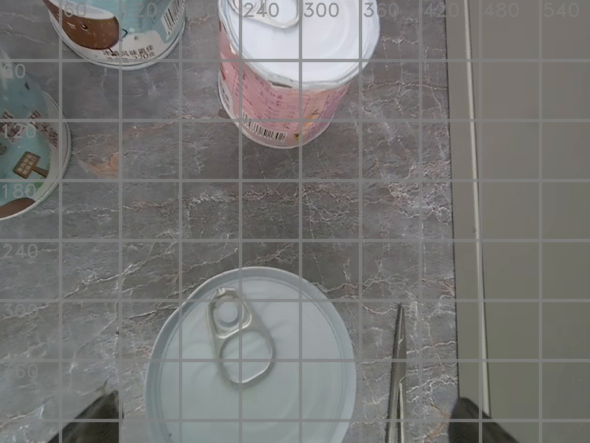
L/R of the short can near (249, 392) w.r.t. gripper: Left
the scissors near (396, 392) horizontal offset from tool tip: 65 millimeters right
